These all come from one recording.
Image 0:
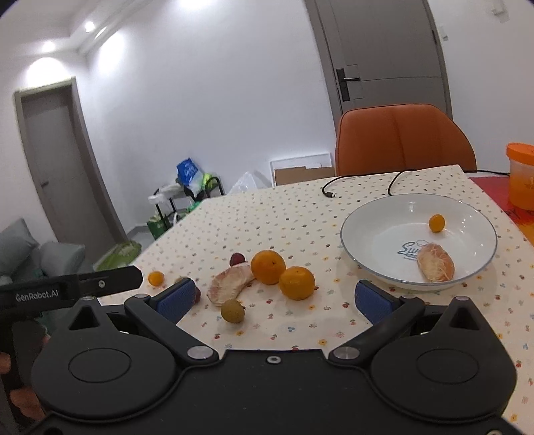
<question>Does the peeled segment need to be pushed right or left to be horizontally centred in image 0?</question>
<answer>left</answer>
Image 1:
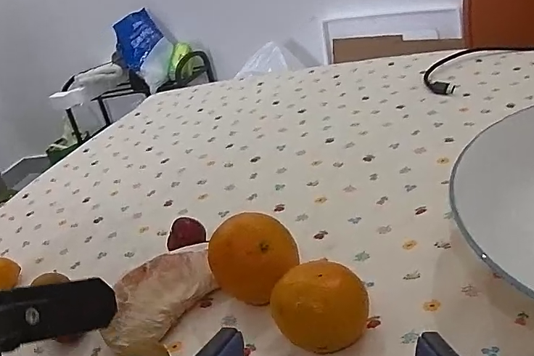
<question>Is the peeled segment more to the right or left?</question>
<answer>left</answer>
